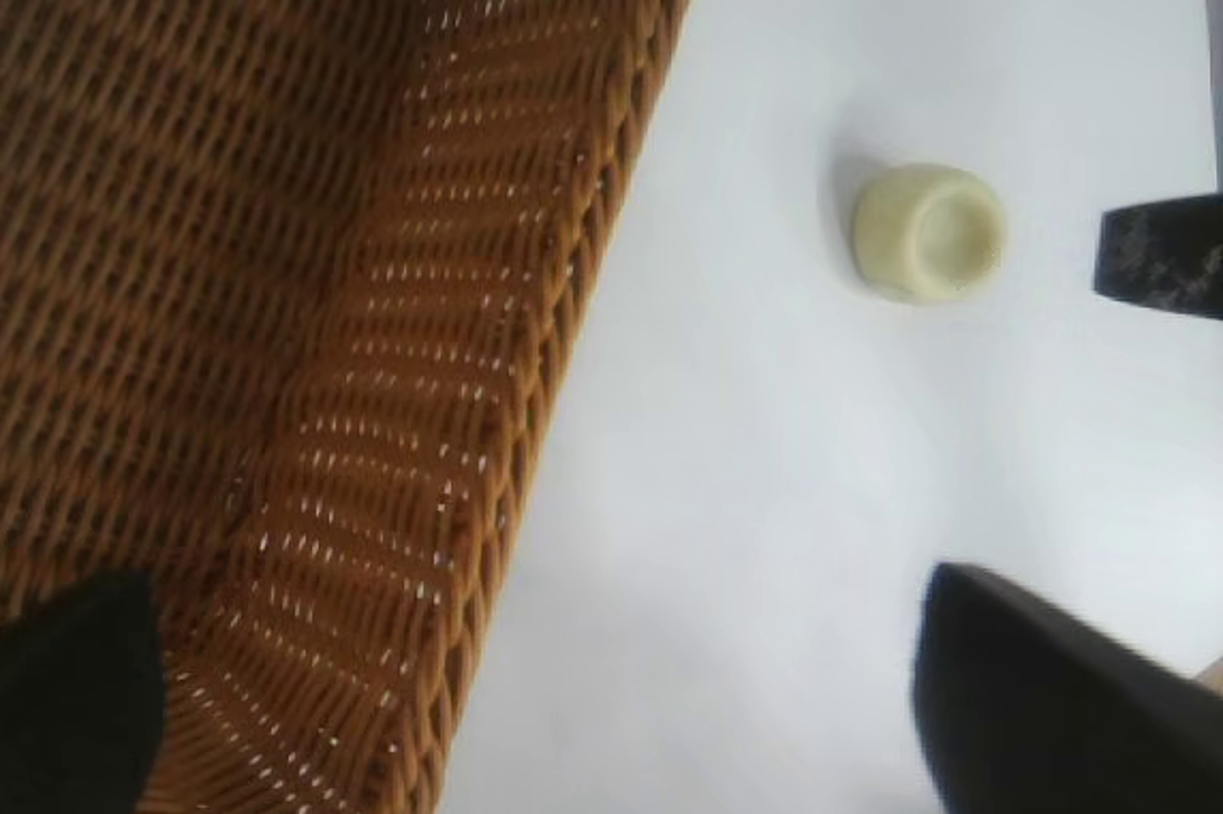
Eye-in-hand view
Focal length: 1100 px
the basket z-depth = 25.2 centimetres
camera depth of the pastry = 44.9 centimetres
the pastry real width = 6.5 centimetres
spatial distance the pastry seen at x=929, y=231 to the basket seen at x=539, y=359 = 25.8 centimetres
